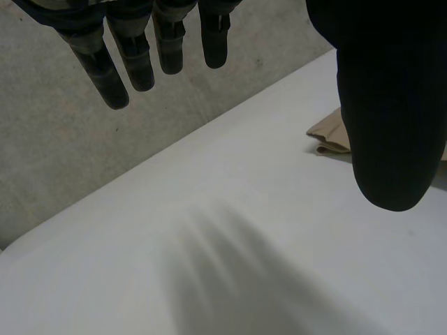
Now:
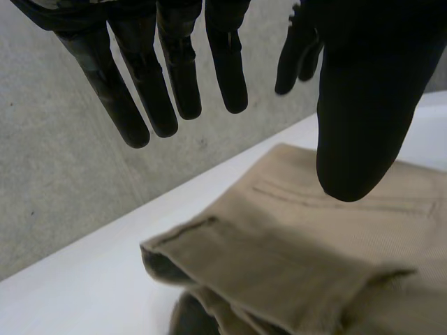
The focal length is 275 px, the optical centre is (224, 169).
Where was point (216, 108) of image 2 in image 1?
[271, 25]
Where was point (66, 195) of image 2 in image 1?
[142, 113]
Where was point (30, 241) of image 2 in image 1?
[117, 154]
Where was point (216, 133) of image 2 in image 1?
[271, 52]
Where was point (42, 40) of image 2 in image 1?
out of view
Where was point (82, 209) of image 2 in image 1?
[156, 126]
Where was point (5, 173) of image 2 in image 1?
[92, 93]
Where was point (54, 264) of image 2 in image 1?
[146, 167]
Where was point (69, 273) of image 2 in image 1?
[165, 170]
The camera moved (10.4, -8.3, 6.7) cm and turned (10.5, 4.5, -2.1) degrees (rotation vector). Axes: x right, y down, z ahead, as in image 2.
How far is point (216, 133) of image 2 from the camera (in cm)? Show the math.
In image 1: (271, 52)
Lens distortion: small
Corrected for the turn = (271, 52) rotated by (-10.5, -4.5, 2.1) degrees = (250, 110)
Parallax in x = 250 - 216 = 34 px
Pixels from centre = 250 - 224 = 26 px
Depth = (focal length · move right - pixels from centre · move ahead) / parallax = (275 · 10.4 - 26 · 6.7) / 34 = (2860 - 174.2) / 34 = 2685.8 / 34 = 79.0 cm
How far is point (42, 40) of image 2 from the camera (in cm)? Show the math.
In image 1: out of view, so can't triangulate
Depth ≈ 57.4 cm
